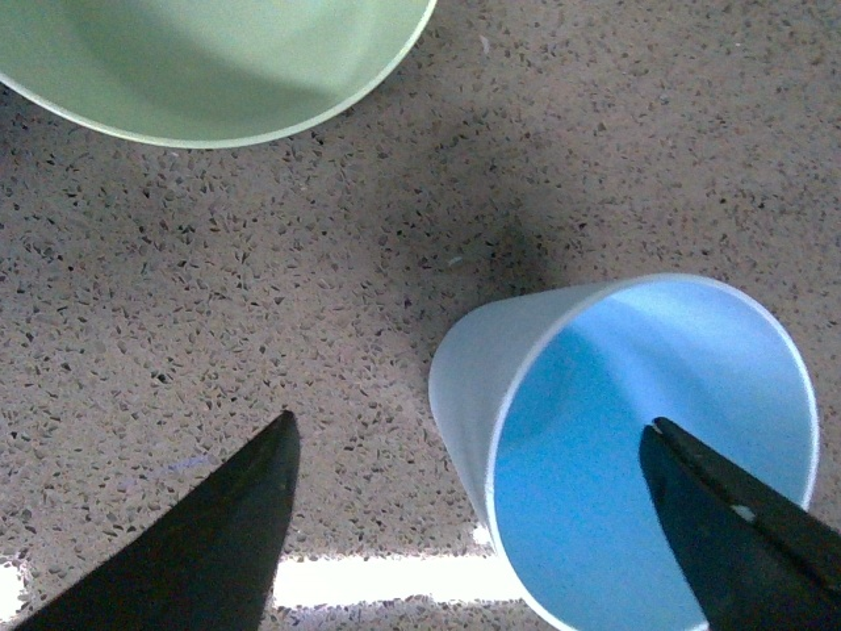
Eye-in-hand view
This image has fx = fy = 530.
- How far above or below the gripper's pointing line does the mint-green bowl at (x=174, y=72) sit in the in-hand camera? Answer in meters.
- 0.057 metres up
- What's the camera depth reading for the mint-green bowl? Answer in meters.
- 0.147 metres
- Is the target, the mint-green bowl, left or right of where the fingers are?
- left
